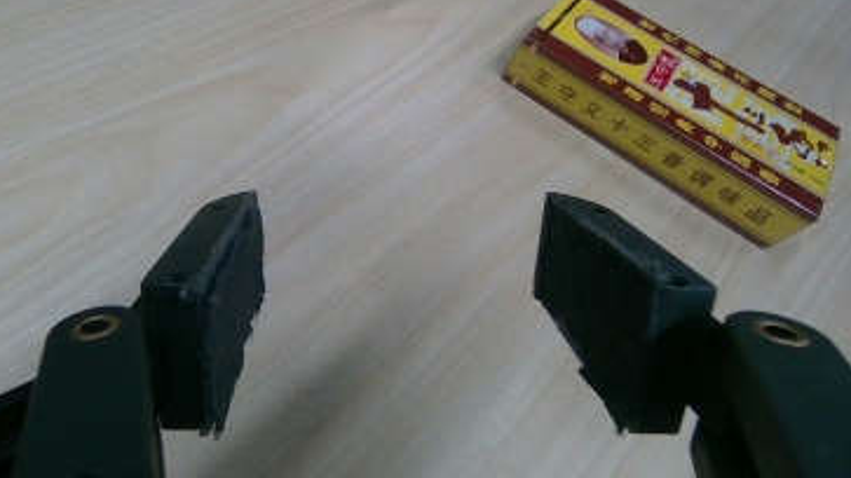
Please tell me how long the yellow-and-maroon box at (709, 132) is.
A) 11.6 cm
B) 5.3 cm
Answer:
A)
